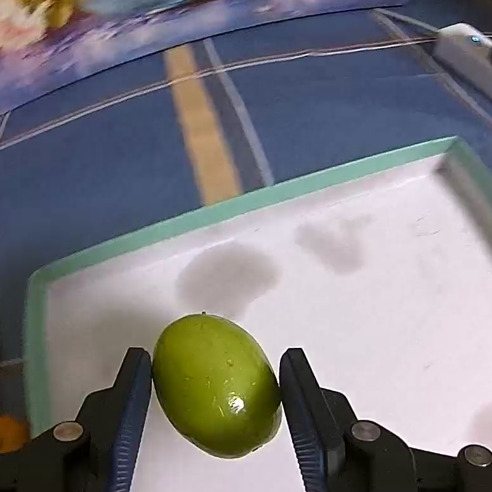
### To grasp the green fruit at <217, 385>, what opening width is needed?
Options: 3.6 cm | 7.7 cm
3.6 cm

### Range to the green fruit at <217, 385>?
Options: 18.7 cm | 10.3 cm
10.3 cm

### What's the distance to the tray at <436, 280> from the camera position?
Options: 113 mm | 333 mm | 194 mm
194 mm

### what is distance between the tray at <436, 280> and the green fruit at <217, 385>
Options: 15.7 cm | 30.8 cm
15.7 cm

